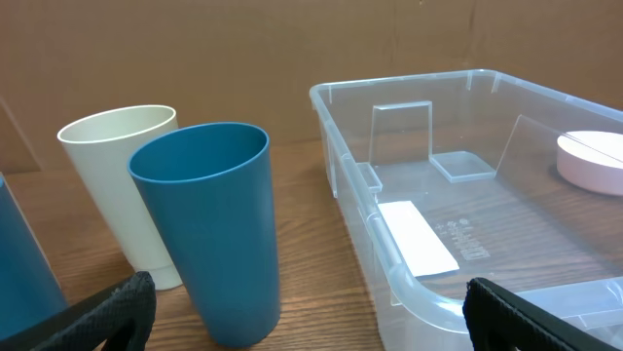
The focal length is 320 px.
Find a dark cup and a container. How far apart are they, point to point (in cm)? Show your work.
Dark cup: at (219, 233), depth ~ 19.1 cm
Container: at (463, 210), depth ~ 39.8 cm
Gap across the image ~ 24.7 cm
Depth gap = 39.8 - 19.1 = 20.7 cm
Total distance = sqrt(gap across the image**2 + depth gap**2) = sqrt(24.7**2 + 20.7**2) = 32.2 cm
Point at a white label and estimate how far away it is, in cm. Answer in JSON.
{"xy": [429, 258], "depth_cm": 32.8}
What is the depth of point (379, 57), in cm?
57.0
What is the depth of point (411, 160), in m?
0.495
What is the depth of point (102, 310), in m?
0.072
